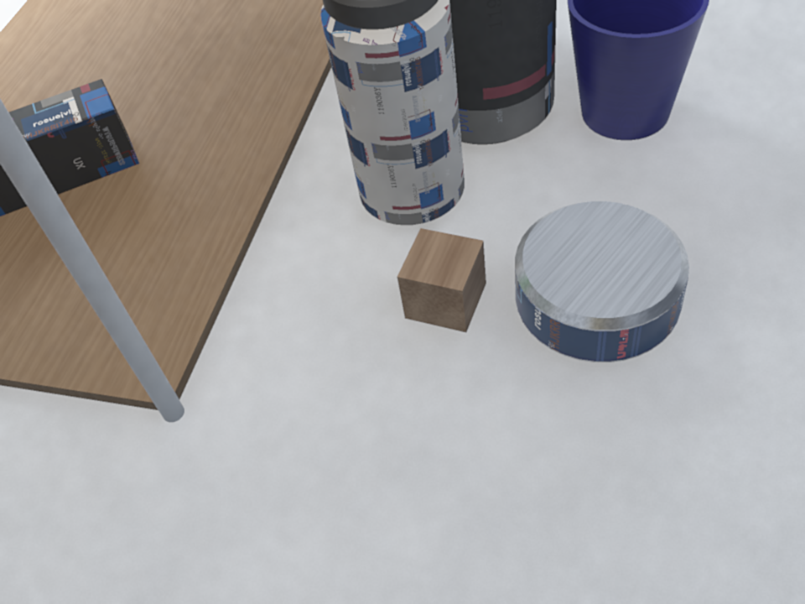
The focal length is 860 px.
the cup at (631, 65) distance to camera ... 18.8 in
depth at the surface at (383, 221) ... 19.8 in
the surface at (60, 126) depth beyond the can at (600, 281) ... 3.9 in
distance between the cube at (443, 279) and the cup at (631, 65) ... 6.5 in
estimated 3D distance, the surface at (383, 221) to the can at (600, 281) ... 5.5 in
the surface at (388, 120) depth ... 17.3 in
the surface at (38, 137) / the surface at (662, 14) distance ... 14.9 in
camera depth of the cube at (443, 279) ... 17.0 in
